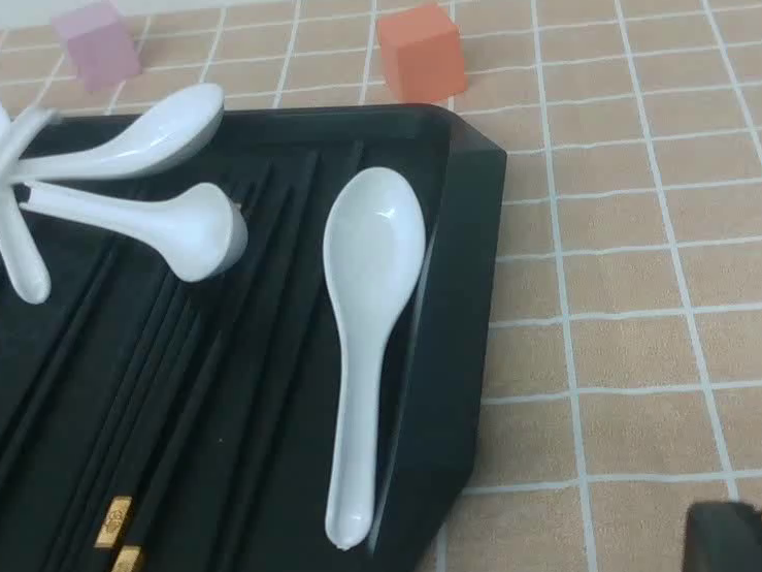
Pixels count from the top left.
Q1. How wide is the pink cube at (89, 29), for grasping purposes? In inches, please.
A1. ~1.4in

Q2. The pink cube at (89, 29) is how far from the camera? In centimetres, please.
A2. ~53.9cm

